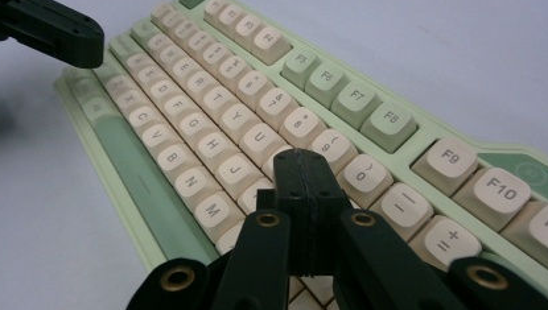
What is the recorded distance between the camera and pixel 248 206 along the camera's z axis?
0.401ft

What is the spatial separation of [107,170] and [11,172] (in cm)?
9.9

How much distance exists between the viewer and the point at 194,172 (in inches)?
5.36

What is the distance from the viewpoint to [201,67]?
17.3 cm

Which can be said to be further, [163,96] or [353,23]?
[353,23]

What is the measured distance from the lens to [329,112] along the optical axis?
0.14m

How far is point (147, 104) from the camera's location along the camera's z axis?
0.17 meters

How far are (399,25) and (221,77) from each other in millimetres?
140

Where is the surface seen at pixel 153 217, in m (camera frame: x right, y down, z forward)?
(-0.055, 0.028, 0.130)

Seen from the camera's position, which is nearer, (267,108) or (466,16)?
(267,108)

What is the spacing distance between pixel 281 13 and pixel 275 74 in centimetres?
10.9

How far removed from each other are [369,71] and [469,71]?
6.0 centimetres

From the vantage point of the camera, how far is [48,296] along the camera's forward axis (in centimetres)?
14.5

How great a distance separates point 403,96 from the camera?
0.580 feet

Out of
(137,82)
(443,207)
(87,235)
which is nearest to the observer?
(443,207)

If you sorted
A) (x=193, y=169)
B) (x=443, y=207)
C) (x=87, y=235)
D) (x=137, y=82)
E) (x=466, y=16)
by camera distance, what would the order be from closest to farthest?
(x=443, y=207)
(x=193, y=169)
(x=87, y=235)
(x=137, y=82)
(x=466, y=16)

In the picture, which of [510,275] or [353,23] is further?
[353,23]

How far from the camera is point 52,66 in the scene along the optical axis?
254 mm

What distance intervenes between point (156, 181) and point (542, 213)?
152 millimetres

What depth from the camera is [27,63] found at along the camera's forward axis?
0.859ft

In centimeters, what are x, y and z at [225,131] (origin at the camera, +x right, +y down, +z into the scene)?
(-2.6, -1.2, 15.1)

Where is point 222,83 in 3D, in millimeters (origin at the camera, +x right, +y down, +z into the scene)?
(-30, -42, 167)

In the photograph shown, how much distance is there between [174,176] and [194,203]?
0.02 meters
